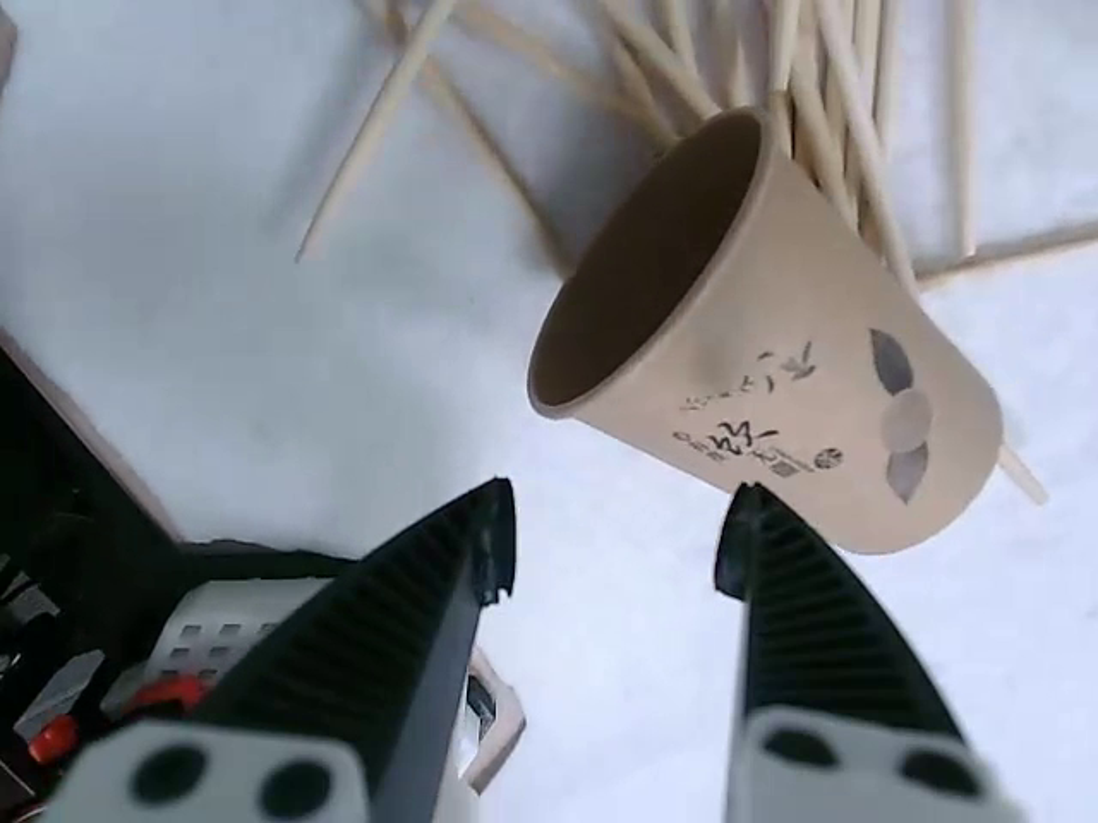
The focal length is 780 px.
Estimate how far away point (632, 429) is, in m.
0.14
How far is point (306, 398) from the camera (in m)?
0.21
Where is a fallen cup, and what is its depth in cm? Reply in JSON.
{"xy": [772, 343], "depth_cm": 13.4}
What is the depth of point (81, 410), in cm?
21.2
